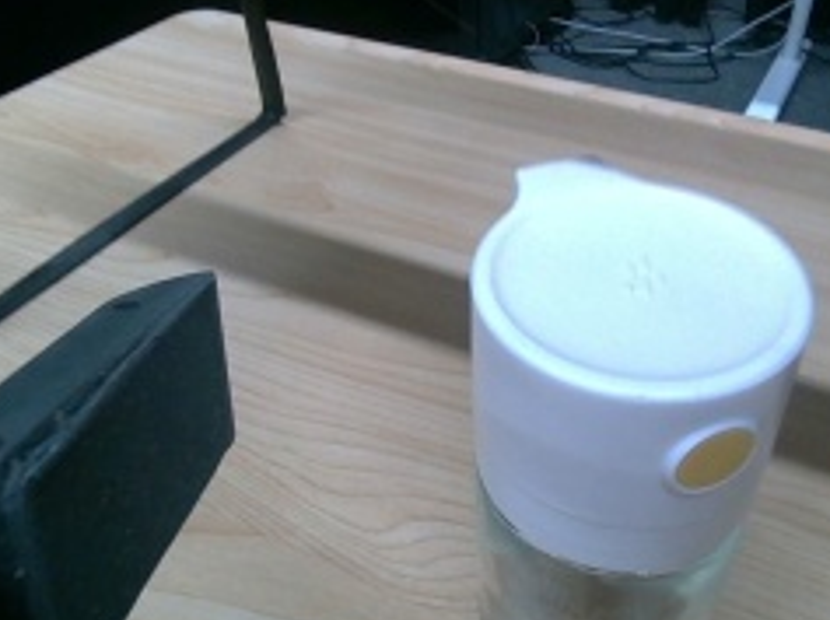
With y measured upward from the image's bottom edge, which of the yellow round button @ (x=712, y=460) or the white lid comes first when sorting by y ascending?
The yellow round button.

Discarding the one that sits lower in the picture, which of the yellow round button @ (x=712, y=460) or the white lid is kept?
The white lid.

